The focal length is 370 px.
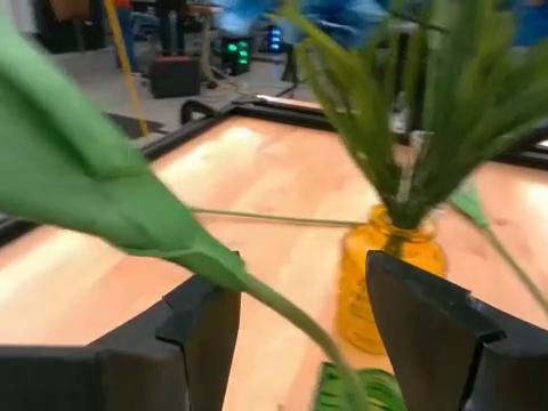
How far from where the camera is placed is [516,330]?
62 millimetres

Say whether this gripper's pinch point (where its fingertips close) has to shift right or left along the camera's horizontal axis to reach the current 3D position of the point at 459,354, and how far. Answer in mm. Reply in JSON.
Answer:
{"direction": "right", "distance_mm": 23}

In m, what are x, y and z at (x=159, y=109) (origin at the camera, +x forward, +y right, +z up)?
(3.646, -1.136, 0.955)

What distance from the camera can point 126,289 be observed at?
31.6 cm

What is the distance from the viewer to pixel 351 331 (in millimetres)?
275

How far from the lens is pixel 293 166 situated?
0.564 metres

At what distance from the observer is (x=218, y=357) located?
82 mm

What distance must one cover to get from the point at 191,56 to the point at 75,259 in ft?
13.679

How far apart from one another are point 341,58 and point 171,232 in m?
0.101

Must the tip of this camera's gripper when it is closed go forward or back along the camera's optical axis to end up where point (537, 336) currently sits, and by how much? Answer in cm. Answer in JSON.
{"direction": "back", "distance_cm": 4.9}

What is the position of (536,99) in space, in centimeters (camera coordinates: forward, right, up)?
(11.6, 8.1, 3.3)

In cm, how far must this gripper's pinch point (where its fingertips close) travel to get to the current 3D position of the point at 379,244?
14.9

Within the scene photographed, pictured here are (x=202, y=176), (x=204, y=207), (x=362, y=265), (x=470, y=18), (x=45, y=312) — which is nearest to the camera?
(x=470, y=18)

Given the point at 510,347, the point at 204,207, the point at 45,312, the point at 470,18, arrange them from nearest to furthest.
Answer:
the point at 510,347, the point at 470,18, the point at 45,312, the point at 204,207

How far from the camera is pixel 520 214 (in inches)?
18.67

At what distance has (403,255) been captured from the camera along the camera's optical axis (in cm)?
24.1

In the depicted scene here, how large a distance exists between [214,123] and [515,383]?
0.680m

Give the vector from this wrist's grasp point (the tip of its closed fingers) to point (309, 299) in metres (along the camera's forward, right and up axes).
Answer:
(0.208, 0.023, -0.061)

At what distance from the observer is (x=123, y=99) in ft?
12.166

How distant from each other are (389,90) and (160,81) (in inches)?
162.75

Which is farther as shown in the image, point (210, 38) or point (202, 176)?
point (210, 38)

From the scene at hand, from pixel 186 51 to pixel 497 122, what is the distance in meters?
4.829

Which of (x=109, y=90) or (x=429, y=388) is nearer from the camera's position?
(x=429, y=388)

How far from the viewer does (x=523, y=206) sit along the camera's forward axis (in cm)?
49.4

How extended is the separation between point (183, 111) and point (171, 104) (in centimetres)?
331.0

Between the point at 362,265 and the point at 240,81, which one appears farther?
the point at 240,81

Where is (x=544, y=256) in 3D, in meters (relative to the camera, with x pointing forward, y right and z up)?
(0.396, 0.288, -0.054)
